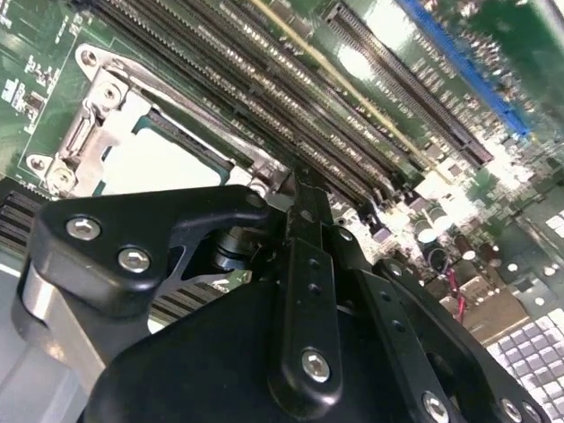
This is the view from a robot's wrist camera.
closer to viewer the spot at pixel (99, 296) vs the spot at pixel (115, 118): spot at pixel (99, 296)
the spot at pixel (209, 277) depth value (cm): 10.7
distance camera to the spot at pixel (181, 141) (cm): 14.3
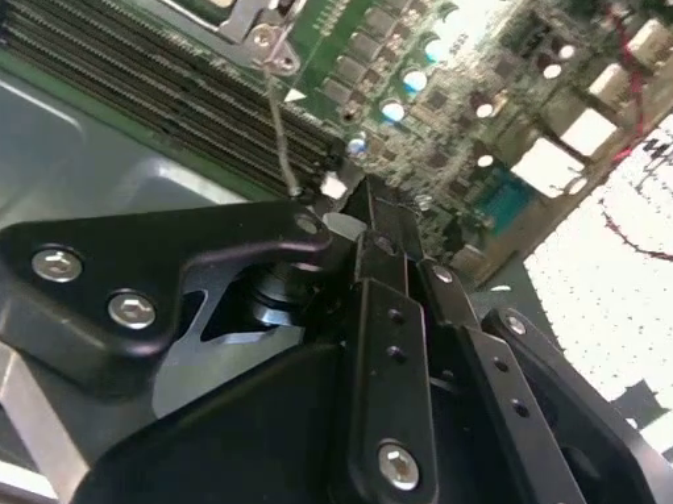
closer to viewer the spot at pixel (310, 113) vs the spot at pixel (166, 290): spot at pixel (166, 290)
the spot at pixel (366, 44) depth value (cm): 19.2
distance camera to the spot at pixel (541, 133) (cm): 19.2
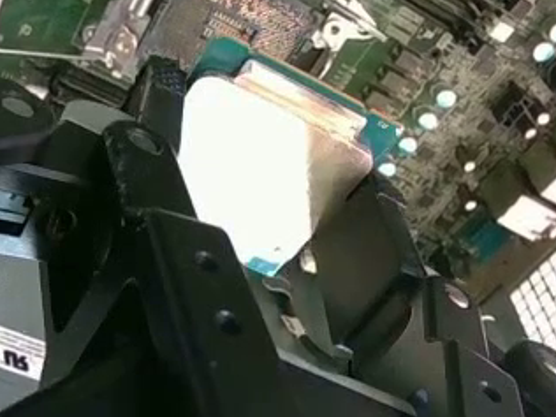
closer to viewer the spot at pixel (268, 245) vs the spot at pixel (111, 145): spot at pixel (111, 145)
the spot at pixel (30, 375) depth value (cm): 22.7
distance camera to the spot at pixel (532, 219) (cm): 30.8
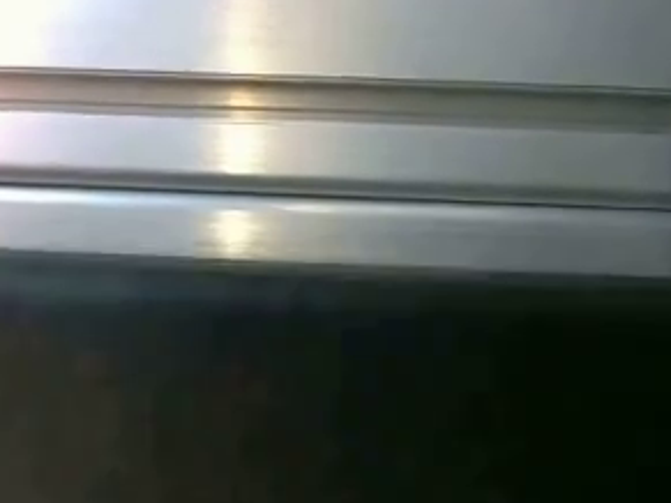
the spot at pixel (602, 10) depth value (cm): 19.1
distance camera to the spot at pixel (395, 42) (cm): 19.9
